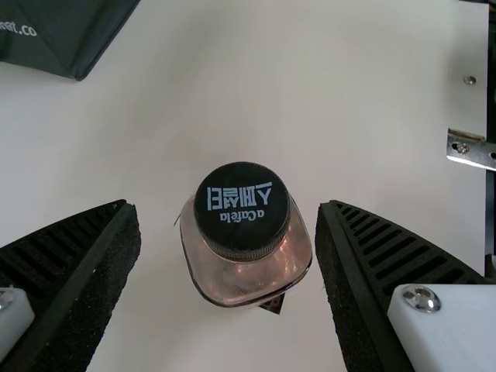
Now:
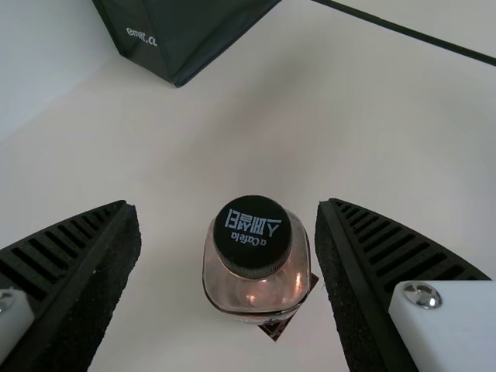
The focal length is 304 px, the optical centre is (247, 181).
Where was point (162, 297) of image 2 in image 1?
[142, 315]
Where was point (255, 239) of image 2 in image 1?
[250, 213]
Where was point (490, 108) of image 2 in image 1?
[399, 32]
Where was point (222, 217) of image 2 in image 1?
[200, 200]
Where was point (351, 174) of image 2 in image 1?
[297, 125]
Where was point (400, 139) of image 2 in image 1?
[331, 79]
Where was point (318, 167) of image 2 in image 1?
[263, 126]
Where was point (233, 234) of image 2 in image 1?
[222, 215]
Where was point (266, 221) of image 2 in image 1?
[255, 188]
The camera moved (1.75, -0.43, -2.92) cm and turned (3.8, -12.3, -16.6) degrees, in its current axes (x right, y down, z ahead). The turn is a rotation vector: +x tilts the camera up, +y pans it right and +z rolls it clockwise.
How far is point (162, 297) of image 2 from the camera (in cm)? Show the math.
Match in image 1: (142, 315)
Lens distortion: small
Without the rotation = (142, 315) rotated by (-3.8, 12.3, 16.6) degrees = (173, 305)
Shift in x = 173 - 162 = 11 px
Pixels from centre = 173 - 247 = -74 px
Depth = (focal length * move right - pixels from centre * move ahead) / shift = (304 * 1.75 - (-74) * (-2.92)) / 11 = (532 - 216.08) / 11 = 315.92 / 11 = 28.7 cm
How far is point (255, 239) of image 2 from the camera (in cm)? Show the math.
Match in image 1: (250, 213)
Lens distortion: small
Without the rotation = (250, 213) rotated by (-3.8, 12.3, 16.6) degrees = (303, 243)
Shift in x = 303 - 255 = 48 px
Pixels from centre = 303 - 247 = 56 px
Depth = (focal length * move right - pixels from centre * move ahead) / shift = (304 * 1.75 - 56 * (-2.92)) / 48 = (532 - (-163.52)) / 48 = 695.52 / 48 = 14.5 cm
